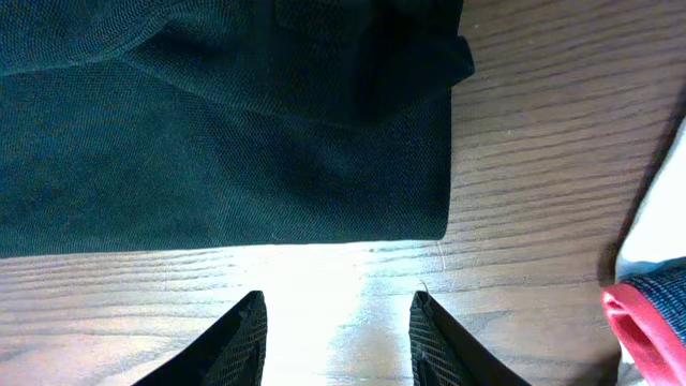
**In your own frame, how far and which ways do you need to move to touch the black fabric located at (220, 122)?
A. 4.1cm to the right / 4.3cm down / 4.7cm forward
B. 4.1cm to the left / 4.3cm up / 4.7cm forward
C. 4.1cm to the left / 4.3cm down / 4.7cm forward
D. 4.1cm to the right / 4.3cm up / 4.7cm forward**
B

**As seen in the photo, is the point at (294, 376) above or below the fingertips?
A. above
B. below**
B

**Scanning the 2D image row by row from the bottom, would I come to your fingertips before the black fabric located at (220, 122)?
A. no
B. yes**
B

